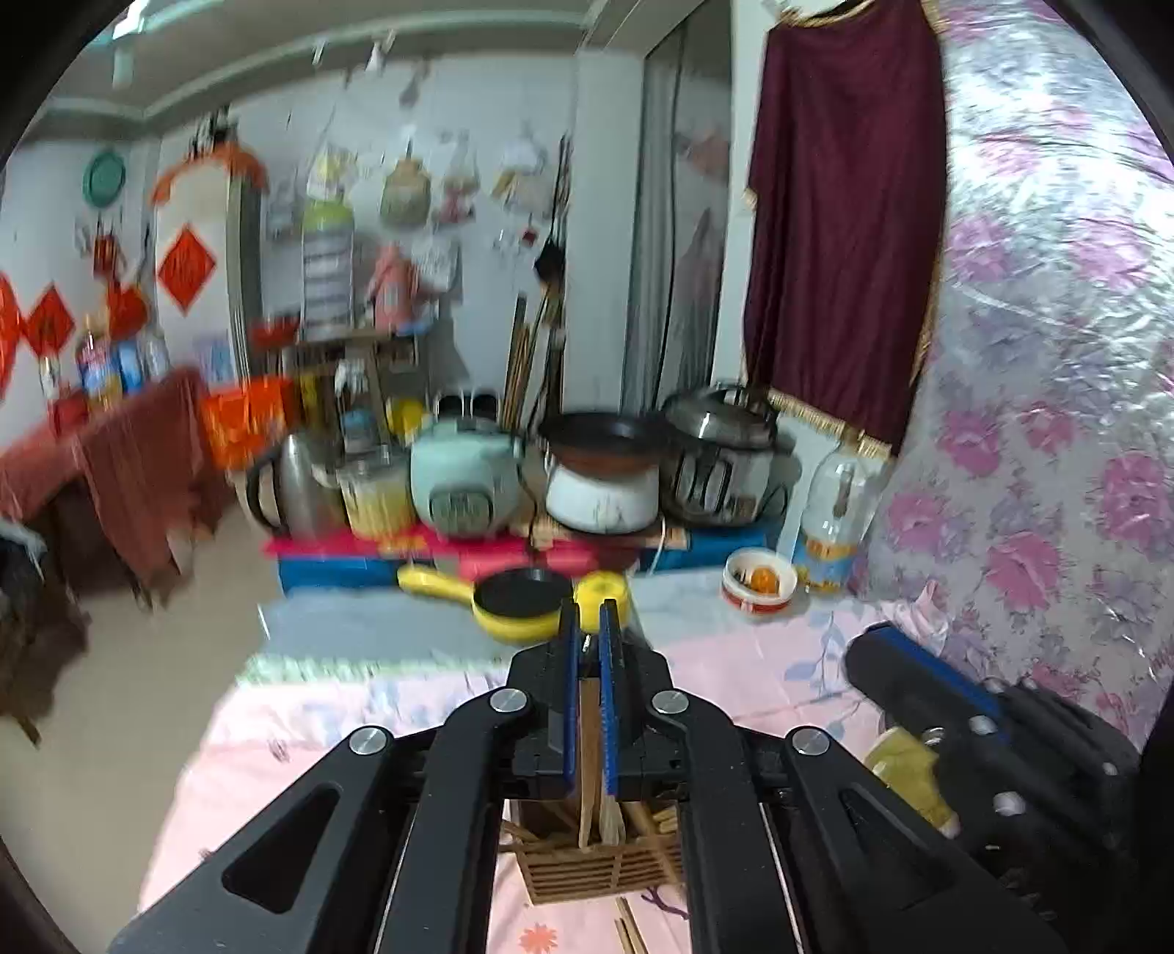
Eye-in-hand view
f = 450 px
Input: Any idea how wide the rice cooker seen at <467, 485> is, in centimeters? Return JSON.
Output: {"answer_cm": 20.4}
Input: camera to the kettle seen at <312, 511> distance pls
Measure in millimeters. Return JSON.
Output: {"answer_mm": 786}
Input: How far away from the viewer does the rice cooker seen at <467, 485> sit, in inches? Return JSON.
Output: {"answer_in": 30.2}
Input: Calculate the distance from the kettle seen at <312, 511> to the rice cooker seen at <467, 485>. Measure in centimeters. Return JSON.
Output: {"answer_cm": 34.8}
